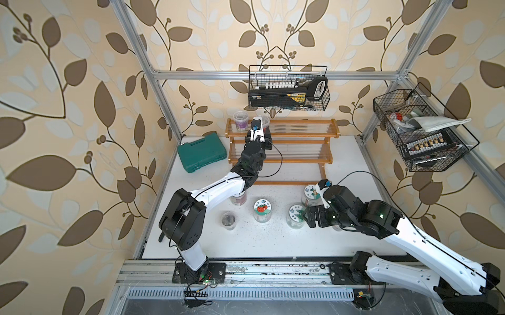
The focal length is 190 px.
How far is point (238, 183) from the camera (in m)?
0.605
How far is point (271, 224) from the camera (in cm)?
88.1
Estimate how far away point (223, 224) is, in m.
0.826
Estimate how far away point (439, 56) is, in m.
0.746
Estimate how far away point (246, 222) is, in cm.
89.0
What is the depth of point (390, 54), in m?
0.871
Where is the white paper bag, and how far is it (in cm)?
(429, 123), 64.9 cm
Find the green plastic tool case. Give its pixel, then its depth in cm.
(202, 153), 111.5 cm
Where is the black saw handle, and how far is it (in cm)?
(314, 82), 84.0 cm
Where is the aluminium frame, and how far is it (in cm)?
(153, 77), 93.7 cm
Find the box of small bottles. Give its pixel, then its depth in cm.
(440, 142), 66.2 cm
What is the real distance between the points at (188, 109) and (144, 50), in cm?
34.0
